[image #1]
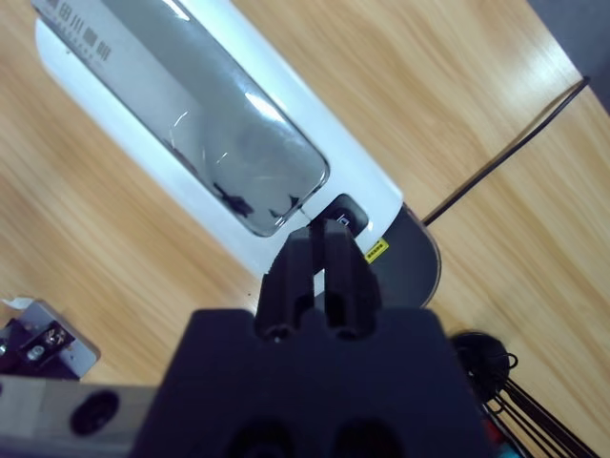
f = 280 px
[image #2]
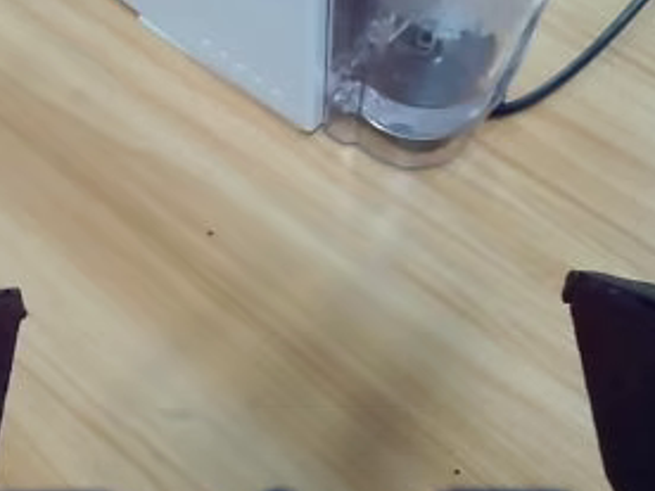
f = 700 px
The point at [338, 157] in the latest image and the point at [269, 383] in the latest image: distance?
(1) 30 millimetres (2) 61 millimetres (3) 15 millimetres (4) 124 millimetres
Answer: (4)
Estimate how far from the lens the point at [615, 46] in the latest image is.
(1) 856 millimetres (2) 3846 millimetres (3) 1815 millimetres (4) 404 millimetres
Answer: (4)
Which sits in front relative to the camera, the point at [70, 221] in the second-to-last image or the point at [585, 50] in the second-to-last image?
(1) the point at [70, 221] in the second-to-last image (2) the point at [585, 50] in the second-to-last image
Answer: (1)
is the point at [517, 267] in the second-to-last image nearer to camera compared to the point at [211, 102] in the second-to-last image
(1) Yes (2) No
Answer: (2)
